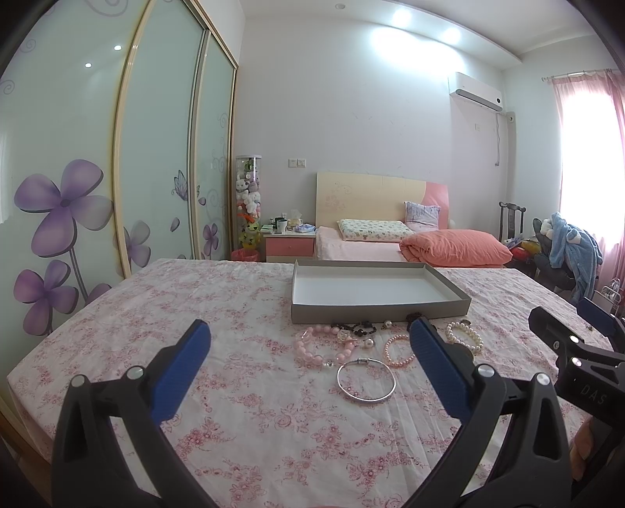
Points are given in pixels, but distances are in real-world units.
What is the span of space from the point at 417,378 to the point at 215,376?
0.792ft

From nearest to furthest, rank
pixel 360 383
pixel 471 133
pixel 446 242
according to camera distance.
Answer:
1. pixel 360 383
2. pixel 446 242
3. pixel 471 133

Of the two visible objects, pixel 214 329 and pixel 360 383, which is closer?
pixel 360 383

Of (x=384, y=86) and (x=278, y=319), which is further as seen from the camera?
(x=384, y=86)

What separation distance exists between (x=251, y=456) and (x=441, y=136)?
299.0 centimetres

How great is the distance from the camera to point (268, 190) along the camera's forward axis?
235.5 cm

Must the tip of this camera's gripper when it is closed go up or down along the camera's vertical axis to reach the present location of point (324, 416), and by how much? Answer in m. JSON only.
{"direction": "down", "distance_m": 0.126}

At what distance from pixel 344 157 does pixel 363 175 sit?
26.5 centimetres

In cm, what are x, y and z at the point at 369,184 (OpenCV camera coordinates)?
(58.1, -70.8, 230.1)

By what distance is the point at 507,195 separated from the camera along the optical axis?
240.4 cm

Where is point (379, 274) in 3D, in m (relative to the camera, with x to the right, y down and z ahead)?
(0.161, 0.047, 0.552)

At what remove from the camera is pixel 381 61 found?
1.947 meters

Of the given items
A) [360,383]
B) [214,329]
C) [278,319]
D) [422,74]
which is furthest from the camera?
[422,74]

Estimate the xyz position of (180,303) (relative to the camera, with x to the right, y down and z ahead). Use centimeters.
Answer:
(-24.4, 8.9, 39.2)

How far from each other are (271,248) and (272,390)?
6.463ft

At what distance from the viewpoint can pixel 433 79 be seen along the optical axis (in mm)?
1994

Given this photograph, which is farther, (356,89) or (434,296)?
(356,89)

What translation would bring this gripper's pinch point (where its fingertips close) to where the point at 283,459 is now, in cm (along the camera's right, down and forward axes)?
(-2.4, 14.1, 1.9)

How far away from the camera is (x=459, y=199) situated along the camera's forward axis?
2.427m

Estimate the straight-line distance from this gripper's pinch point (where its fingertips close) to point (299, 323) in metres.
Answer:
0.242

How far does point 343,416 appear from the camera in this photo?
19.9cm

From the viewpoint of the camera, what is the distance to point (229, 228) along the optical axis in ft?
7.811

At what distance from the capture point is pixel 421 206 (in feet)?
7.439

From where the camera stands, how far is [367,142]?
2.239 metres

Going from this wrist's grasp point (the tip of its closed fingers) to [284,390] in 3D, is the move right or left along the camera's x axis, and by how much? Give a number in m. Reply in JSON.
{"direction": "left", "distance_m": 0.030}

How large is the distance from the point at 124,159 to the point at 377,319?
114.3 cm

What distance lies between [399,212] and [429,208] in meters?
0.337
